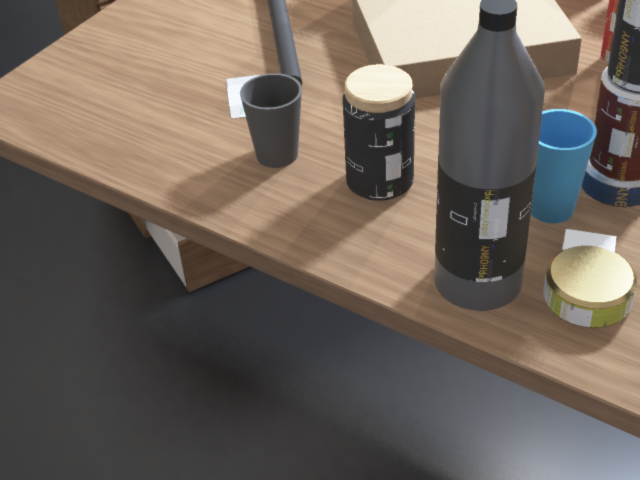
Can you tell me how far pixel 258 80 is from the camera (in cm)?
116.3

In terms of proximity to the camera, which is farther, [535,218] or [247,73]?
[247,73]

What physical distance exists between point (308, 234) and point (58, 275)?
4.369 ft

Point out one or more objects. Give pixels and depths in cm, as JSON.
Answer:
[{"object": "jar", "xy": [379, 132], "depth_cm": 106.1}]

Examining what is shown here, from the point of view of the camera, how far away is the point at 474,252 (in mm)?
953

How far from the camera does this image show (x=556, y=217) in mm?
1083

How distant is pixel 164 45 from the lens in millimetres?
1389

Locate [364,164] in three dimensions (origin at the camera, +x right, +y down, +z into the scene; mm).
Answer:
(47, -80, 1095)

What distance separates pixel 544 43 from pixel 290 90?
324 millimetres

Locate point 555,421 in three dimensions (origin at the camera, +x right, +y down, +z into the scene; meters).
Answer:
(0.443, 0.341, 1.938)

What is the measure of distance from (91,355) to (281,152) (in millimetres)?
1097

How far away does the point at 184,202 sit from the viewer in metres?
1.147

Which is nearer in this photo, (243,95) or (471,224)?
(471,224)

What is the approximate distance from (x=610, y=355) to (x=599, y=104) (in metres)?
0.263

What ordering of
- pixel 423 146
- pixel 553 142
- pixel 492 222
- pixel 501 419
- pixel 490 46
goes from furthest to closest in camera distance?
pixel 501 419 > pixel 423 146 > pixel 553 142 > pixel 492 222 > pixel 490 46

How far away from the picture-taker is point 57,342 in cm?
215.0

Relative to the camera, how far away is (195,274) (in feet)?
7.230

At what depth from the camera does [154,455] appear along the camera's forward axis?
75.91 inches
